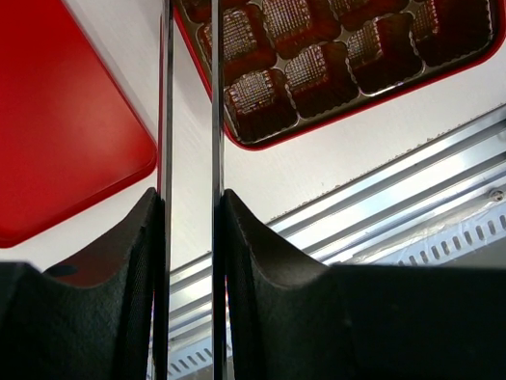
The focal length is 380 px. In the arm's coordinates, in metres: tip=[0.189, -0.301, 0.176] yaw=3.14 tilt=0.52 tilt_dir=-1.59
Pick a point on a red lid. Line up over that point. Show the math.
Red lid: at (10, 115)
Spot straight below the gripper: (189, 103)
Gap right in the image ≈ -0.144 m
Gap up in the image ≈ -0.009 m
Image right, in the arm's axes = (cos(yaw), sin(yaw)) = (cos(3.14), sin(3.14)) = (-1.000, 0.002)
Image up, in the arm's axes = (-sin(yaw), cos(yaw)) = (-0.002, -1.000)
Move = gap right * image right + gap up * image up = -0.144 * (-1.000, 0.002) + (-0.009) * (-0.002, -1.000) = (0.144, 0.009) m
New position = tip + move = (0.189, -0.301) + (0.144, 0.009) = (0.333, -0.292) m
Length of the move = sqrt(0.144^2 + 0.009^2) = 0.144 m
Lined up to begin with (within 0.02 m)? 0.144 >= 0.02, so no
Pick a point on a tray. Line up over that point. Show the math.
Tray: at (350, 13)
Spot straight below the gripper: (189, 103)
Gap right in the image ≈ 0.112 m
Gap up in the image ≈ 0.068 m
Image right, in the arm's axes = (cos(yaw), sin(yaw)) = (cos(3.14), sin(3.14)) = (-1.000, 0.002)
Image up, in the arm's axes = (-sin(yaw), cos(yaw)) = (-0.002, -1.000)
Move = gap right * image right + gap up * image up = 0.112 * (-1.000, 0.002) + 0.068 * (-0.002, -1.000) = (-0.112, -0.068) m
New position = tip + move = (0.189, -0.301) + (-0.112, -0.068) = (0.077, -0.369) m
Length of the move = sqrt((-0.112)^2 + (-0.068)^2) = 0.131 m
Lined up to begin with (within 0.02 m)? 0.131 >= 0.02, so no
